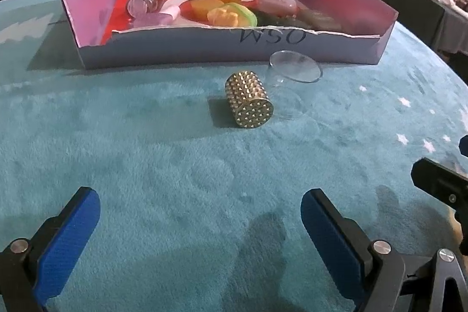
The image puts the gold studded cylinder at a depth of 157 millimetres.
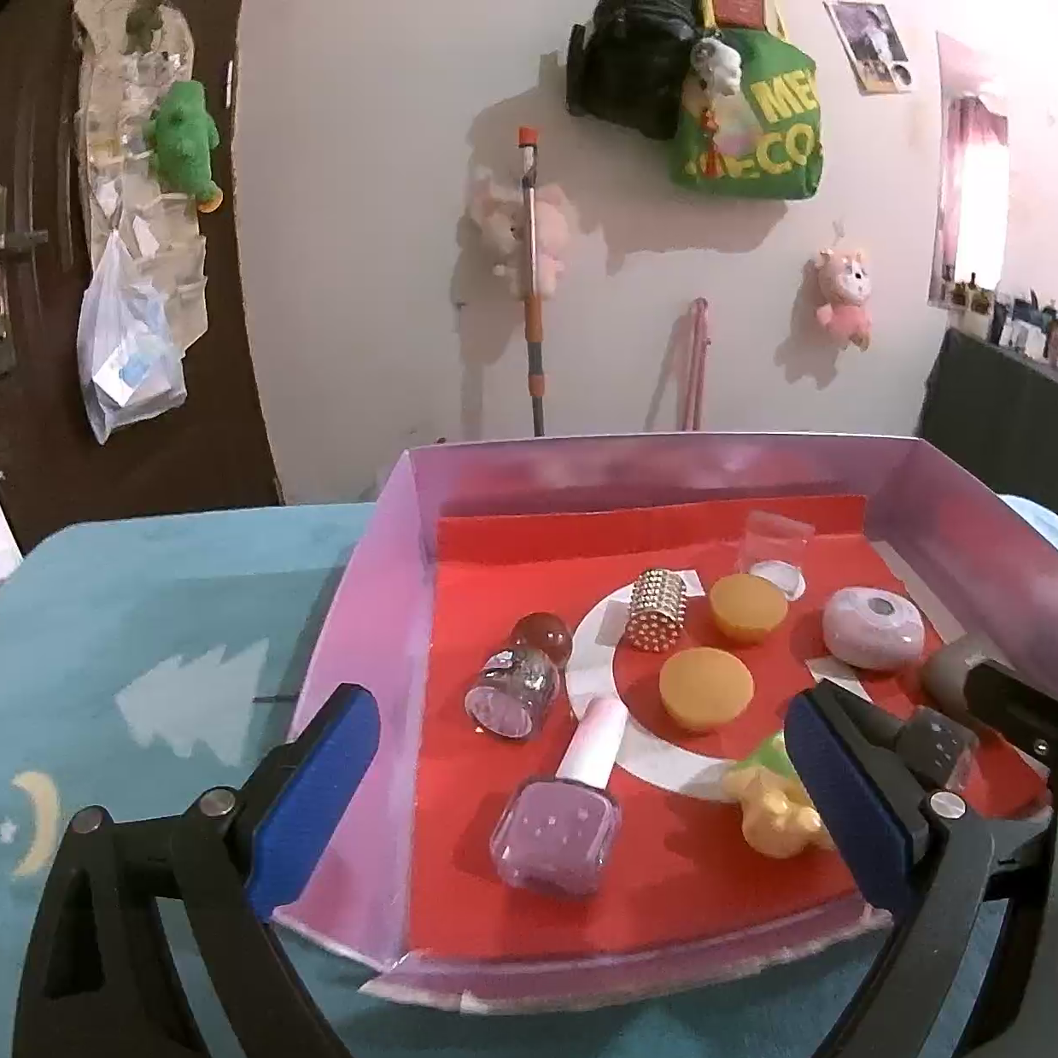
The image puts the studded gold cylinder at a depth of 227 millimetres.
